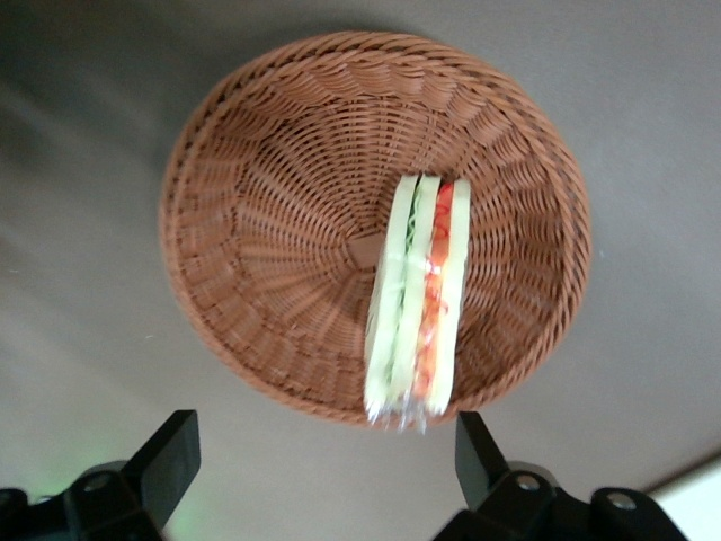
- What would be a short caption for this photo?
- Wrapped sandwich in a wicker basket
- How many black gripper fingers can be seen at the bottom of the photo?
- Two gripper fingers
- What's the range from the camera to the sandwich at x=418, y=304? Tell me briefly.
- About 26.5cm.
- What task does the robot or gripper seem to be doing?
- It seems to be picking up an item from a container or placing it there.
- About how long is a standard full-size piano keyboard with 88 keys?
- A standard 88-key piano keyboard is about 1.2 metres long.
